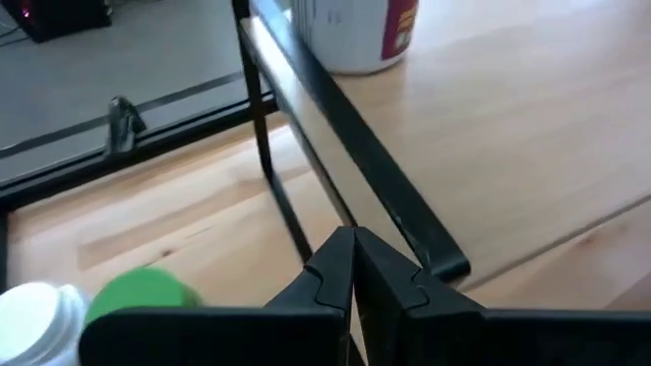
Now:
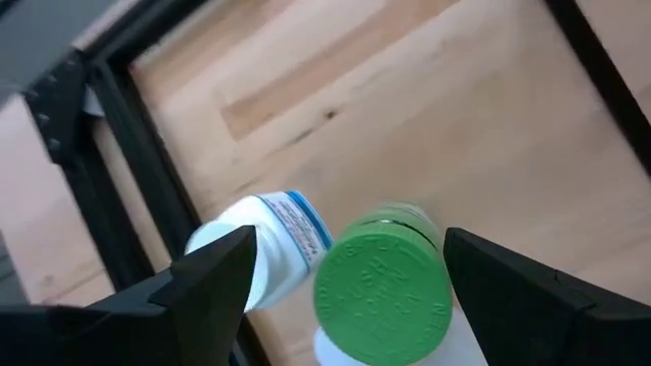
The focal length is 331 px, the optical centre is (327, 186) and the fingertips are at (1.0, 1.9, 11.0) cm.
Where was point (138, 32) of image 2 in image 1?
[21, 191]
